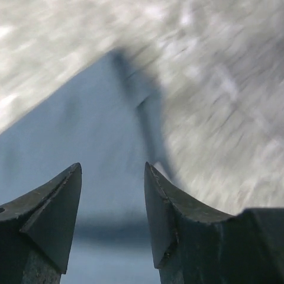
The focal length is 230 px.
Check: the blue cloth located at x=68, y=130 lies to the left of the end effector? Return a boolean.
true
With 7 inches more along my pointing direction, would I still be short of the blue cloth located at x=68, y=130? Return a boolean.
false
